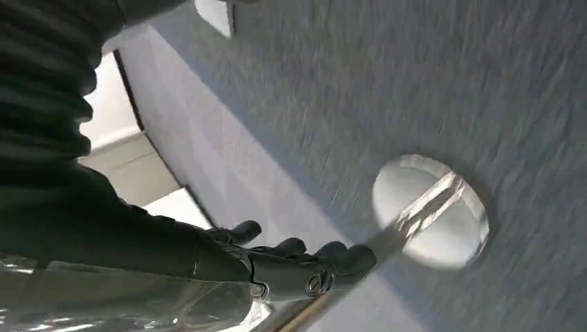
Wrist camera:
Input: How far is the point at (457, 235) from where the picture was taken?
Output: 71.3 centimeters, roughly.
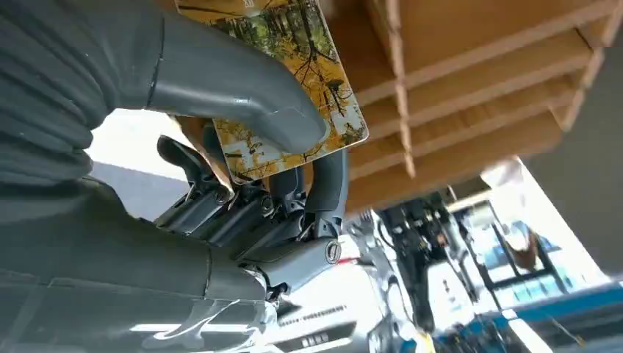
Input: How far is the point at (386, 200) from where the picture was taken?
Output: 24.6 centimeters, roughly.
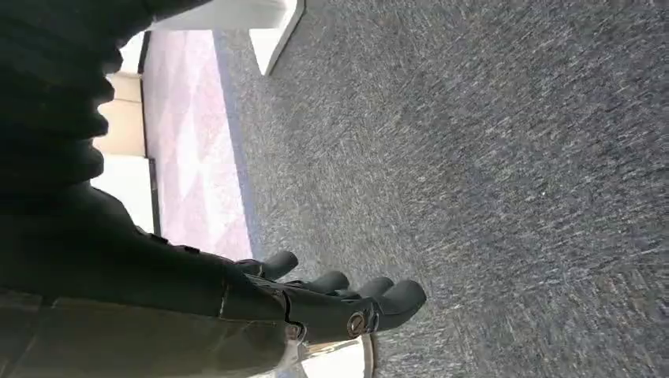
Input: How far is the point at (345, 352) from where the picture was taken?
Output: 87.0 centimeters, roughly.
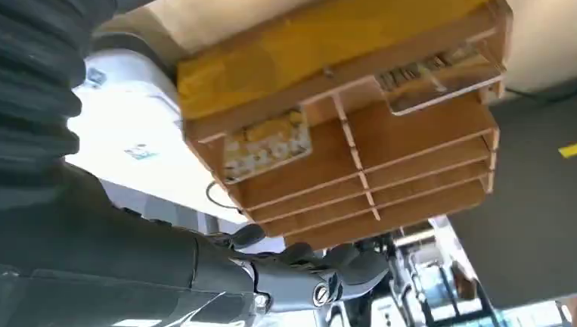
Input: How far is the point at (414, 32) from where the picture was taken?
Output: 19.3 centimeters, roughly.
